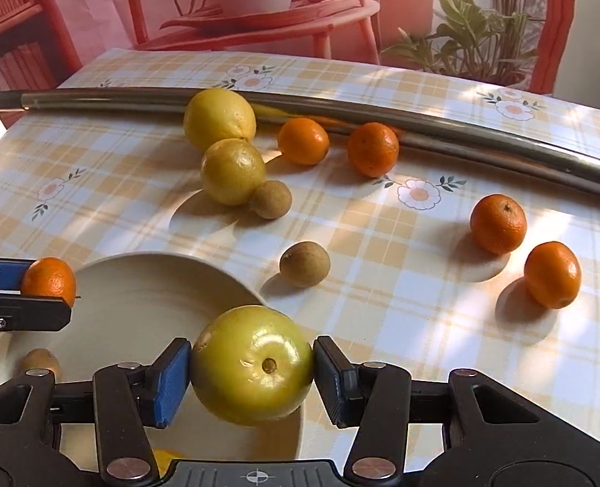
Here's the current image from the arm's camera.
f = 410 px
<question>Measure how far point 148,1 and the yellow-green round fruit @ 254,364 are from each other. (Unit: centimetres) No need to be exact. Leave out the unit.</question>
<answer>65</answer>
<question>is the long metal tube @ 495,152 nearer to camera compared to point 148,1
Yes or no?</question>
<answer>Yes.</answer>
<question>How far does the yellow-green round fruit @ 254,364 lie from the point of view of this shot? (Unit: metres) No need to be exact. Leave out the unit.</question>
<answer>0.12</answer>
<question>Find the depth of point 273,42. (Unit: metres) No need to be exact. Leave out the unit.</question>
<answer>0.66</answer>
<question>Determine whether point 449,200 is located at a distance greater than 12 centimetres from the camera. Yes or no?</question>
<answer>Yes.</answer>
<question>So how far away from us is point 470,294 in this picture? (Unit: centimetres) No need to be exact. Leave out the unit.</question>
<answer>23</answer>
